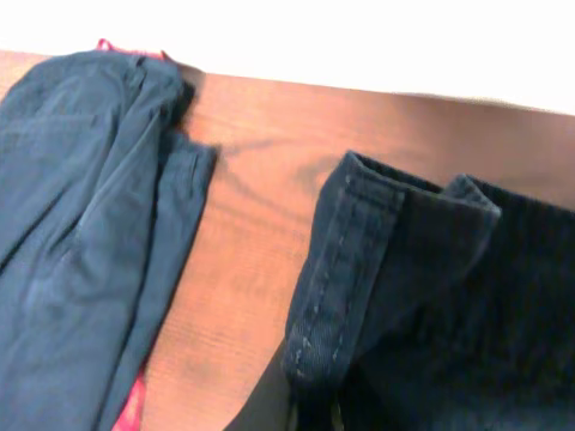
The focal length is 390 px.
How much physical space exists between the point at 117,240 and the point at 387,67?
0.26 metres

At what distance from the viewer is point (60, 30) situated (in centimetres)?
40.7

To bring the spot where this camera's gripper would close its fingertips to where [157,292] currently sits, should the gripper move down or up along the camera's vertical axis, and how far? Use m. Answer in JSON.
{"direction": "down", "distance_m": 0.026}

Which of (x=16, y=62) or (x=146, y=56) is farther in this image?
(x=16, y=62)

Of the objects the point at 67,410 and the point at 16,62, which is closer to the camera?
the point at 67,410

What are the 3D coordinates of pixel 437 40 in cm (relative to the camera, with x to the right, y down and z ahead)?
(11.4, -13.3, 28.7)

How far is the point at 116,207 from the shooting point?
30.4cm

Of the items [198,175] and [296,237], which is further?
[198,175]

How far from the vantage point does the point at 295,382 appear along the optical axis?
2.76 inches

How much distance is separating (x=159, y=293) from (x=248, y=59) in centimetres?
22.4

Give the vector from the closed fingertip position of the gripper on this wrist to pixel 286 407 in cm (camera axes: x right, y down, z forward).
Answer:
(-0.6, -0.3, -3.4)

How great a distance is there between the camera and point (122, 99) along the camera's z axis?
340 mm

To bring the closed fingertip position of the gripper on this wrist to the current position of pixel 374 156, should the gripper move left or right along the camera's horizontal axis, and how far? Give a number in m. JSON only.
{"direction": "right", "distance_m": 0.069}

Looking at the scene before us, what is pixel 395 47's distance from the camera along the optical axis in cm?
30.5

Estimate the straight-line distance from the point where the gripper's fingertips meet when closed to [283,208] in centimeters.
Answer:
23.6

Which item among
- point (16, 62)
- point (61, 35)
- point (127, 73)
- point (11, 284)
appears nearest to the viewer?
point (11, 284)

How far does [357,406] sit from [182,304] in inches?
10.66

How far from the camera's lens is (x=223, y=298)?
1.008 feet

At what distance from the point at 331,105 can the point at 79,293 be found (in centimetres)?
25.6

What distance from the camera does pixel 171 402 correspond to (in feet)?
0.93

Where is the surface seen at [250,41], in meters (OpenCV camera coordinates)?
(-0.032, -0.153, 0.345)

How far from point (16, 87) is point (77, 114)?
3.71 inches

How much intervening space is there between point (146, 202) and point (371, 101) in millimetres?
214

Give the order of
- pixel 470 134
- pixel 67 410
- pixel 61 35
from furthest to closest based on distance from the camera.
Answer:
pixel 61 35 > pixel 470 134 > pixel 67 410

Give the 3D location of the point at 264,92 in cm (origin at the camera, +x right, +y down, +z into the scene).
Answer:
(-2.2, -11.8, 37.7)

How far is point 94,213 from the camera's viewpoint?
0.30 m

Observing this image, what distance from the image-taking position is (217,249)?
32.4 centimetres
